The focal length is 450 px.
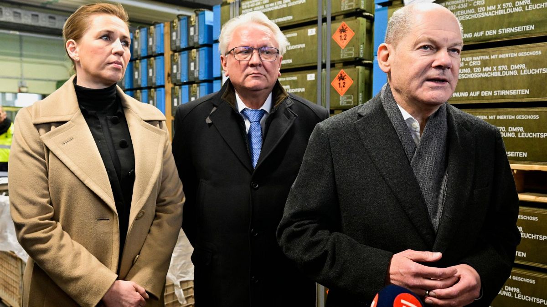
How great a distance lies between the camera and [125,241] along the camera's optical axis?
56.7 inches

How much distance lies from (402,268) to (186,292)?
1.88 metres

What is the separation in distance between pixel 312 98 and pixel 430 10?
7.36 feet

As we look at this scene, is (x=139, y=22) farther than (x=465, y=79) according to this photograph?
Yes

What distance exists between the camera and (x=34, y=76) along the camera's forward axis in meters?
10.3

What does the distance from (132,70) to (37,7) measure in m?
3.77

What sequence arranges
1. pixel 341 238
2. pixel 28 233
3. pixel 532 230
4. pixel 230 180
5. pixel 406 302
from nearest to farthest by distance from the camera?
pixel 406 302 < pixel 341 238 < pixel 28 233 < pixel 230 180 < pixel 532 230

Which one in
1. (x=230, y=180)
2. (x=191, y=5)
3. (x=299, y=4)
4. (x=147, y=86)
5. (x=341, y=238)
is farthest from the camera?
(x=191, y=5)

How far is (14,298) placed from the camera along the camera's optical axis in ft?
10.2

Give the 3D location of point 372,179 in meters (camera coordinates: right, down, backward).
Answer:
(0.25, 0.06, -1.11)

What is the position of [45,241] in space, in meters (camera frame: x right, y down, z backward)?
(-0.67, 0.26, -1.31)

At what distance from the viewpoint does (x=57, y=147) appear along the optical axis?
135 centimetres

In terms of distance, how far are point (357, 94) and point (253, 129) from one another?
165 centimetres

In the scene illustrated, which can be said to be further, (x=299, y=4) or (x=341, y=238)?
(x=299, y=4)

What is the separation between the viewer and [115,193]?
1.42 m

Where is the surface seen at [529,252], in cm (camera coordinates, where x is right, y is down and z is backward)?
(125, 49, -219)

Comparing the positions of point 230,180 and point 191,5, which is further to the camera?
point 191,5

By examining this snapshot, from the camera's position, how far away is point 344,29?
314 centimetres

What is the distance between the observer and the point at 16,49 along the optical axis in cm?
995

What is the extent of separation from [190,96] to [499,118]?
11.2ft

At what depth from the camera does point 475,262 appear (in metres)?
1.09

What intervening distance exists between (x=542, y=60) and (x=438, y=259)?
1.60 m

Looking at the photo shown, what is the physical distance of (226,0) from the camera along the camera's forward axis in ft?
13.4
